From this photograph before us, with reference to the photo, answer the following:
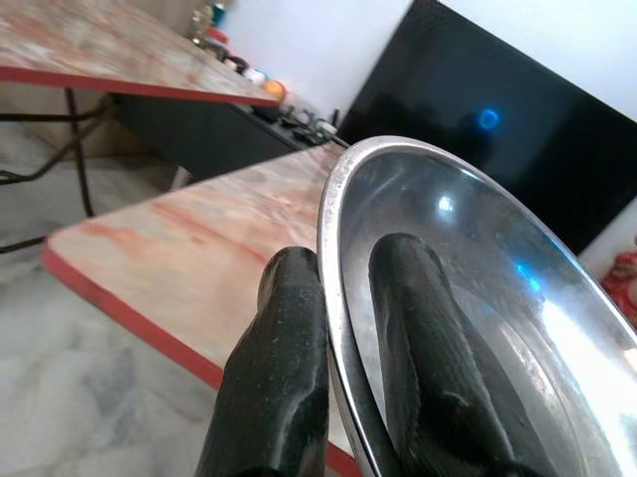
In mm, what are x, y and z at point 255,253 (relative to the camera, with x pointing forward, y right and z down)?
(401, -66, 17)

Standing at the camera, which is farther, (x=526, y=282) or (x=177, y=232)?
(x=177, y=232)

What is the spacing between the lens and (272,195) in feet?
1.796

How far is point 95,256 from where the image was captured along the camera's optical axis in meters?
0.288

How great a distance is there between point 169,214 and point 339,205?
0.317 metres

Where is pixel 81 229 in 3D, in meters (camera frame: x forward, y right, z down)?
(0.304, -0.183, -0.006)

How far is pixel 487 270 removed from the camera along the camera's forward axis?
0.198m

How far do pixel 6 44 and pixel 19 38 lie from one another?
4.7cm

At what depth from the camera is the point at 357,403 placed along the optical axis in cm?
7.0

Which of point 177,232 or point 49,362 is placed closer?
point 177,232

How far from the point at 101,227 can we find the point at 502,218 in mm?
290

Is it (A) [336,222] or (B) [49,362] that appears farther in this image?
(B) [49,362]

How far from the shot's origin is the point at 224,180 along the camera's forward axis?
0.510 m

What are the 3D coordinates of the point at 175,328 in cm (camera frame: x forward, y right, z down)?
(26.9, -9.8, 6.1)

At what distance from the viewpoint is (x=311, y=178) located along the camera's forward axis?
2.293 feet

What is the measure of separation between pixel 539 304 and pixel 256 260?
258 mm

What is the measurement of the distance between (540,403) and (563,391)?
2.0 cm

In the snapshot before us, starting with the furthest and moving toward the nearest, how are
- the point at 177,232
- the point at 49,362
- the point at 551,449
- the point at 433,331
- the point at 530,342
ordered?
the point at 49,362 → the point at 177,232 → the point at 530,342 → the point at 551,449 → the point at 433,331

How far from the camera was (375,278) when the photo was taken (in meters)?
0.092

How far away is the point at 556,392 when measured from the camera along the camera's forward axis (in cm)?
17.6

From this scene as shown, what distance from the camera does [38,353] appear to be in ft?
3.089

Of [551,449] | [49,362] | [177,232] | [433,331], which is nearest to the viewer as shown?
[433,331]

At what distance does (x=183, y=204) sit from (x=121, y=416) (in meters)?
0.744
